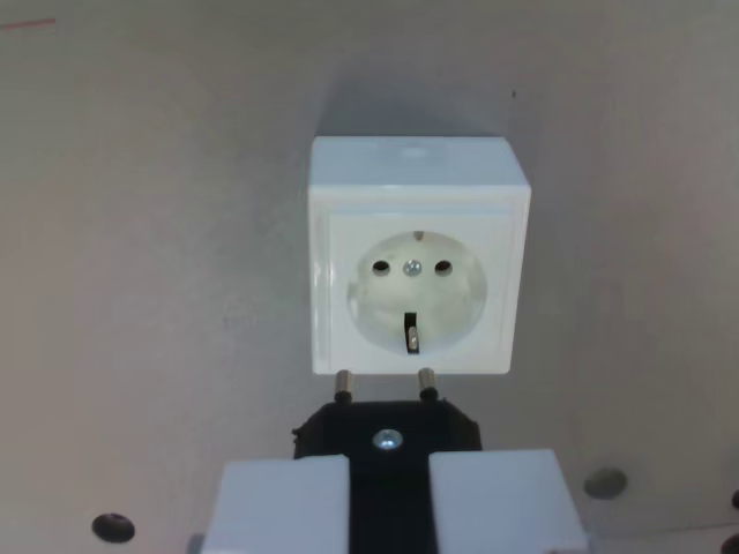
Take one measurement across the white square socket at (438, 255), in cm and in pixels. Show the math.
True size: about 5.5 cm
Edge pixels: (311, 255), (522, 255)
Size in pixels = 522 - 311 = 211 px
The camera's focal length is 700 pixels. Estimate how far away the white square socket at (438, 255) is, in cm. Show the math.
Distance = focal length * true size / size in pixels = 700 * 5.5 / 211 = 18.2 cm
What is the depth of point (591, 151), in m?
0.23
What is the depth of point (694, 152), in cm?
22.6
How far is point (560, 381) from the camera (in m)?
0.26
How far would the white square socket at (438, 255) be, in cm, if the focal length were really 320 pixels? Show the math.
Distance = focal length * true size / size in pixels = 320 * 5.5 / 211 = 8.3 cm
